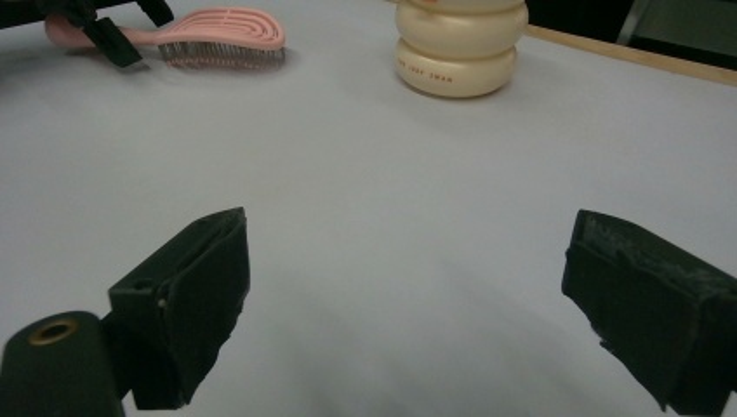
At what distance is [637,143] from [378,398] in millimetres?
244

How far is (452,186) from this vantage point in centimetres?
22.7

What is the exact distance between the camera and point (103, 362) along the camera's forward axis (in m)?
0.052

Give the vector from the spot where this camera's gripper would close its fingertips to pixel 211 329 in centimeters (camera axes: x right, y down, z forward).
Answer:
(-3.9, 1.7, -3.9)

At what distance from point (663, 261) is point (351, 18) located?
1.479 ft

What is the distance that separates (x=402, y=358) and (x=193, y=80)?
0.303 meters

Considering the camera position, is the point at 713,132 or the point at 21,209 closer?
the point at 21,209

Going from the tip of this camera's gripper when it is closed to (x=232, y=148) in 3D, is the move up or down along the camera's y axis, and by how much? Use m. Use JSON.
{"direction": "up", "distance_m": 0.047}

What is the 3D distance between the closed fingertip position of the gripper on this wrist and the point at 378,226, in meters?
0.093

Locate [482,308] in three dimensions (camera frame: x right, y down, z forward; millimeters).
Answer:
(51, 45, 168)

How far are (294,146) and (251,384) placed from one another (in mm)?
159

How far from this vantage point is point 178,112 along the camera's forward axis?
0.968 feet

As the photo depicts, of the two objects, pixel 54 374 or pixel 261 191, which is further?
pixel 261 191

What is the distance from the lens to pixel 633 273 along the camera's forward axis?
7.2cm

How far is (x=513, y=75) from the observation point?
33.5cm

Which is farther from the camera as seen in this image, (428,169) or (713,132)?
(713,132)

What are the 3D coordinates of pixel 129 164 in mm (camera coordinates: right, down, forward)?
(-157, -29, 248)

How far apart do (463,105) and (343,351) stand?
217 mm

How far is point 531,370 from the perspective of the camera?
0.148m

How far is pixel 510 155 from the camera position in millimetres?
249

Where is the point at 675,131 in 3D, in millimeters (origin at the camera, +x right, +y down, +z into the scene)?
(219, -55, 267)

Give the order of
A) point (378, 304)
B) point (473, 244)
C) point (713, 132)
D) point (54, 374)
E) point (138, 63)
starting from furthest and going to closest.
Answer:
point (138, 63)
point (713, 132)
point (473, 244)
point (378, 304)
point (54, 374)

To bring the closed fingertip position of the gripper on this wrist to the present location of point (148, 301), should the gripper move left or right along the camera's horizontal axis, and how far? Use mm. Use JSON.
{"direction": "left", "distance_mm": 43}

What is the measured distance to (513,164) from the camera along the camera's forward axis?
243 millimetres

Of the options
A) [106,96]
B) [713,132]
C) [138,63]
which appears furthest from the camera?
[138,63]

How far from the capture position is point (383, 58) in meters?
0.364

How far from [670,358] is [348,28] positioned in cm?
42.9
